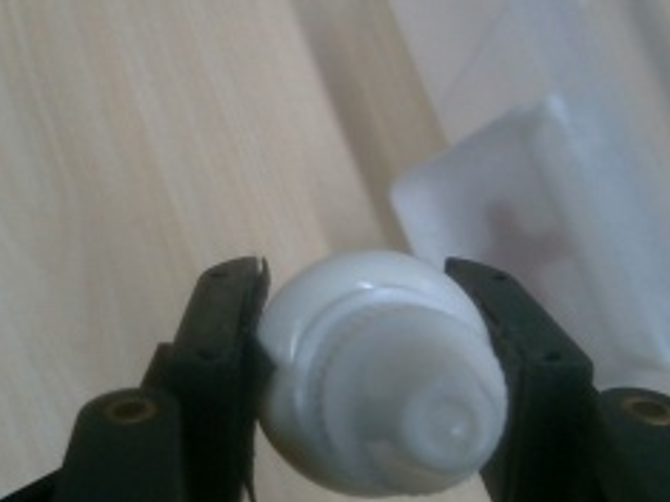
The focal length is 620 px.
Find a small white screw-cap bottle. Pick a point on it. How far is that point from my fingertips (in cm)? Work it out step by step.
Where the fingertips would meet: at (341, 301), depth ~ 11.2 cm
Small white screw-cap bottle: at (374, 375), depth ~ 7.0 cm
Forward = object depth - fingertip depth = 7.0 - 11.2 = -4.2 cm
Right of the fingertips ~ 0.0 cm
Down from the fingertips ~ 0.6 cm
Total distance = sqrt(forward**2 + right**2 + down**2) = sqrt((-4.2)**2 + 0.0**2 + 0.6**2) = 4.2 cm
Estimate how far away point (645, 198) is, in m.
0.23
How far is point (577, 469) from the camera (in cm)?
7.4
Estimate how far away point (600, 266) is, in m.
0.13
